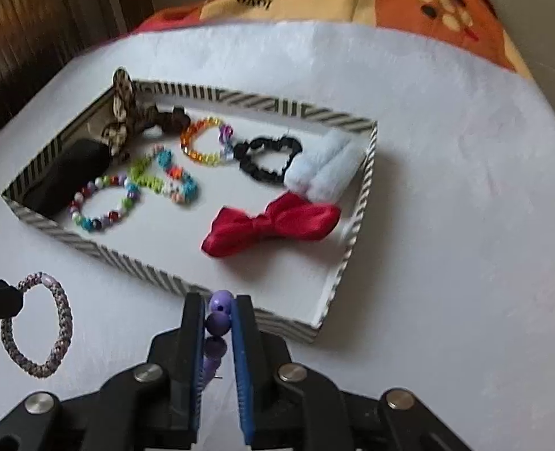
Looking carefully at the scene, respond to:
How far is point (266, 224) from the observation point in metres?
0.274

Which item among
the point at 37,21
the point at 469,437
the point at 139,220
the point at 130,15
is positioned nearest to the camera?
the point at 469,437

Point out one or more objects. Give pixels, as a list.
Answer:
- purple bead bracelet (220, 310)

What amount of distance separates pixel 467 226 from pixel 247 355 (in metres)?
0.296

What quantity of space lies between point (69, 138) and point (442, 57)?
1.587 ft

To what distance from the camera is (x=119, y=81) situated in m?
0.369

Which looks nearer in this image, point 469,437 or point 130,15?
point 469,437

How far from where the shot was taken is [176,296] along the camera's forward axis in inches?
10.16

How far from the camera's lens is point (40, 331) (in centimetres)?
22.9

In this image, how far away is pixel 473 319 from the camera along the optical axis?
0.818ft

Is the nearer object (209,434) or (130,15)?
(209,434)

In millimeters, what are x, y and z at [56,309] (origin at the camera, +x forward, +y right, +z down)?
(242, -180, 73)

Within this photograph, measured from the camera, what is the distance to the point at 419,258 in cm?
28.4

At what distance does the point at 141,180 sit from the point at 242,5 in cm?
32.7

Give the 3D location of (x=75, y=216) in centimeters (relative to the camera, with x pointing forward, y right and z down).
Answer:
(29.3, -19.1, -0.8)

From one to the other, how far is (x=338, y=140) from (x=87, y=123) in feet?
0.966

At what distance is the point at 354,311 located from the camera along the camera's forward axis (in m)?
0.255

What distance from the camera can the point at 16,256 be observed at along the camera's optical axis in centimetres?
27.2
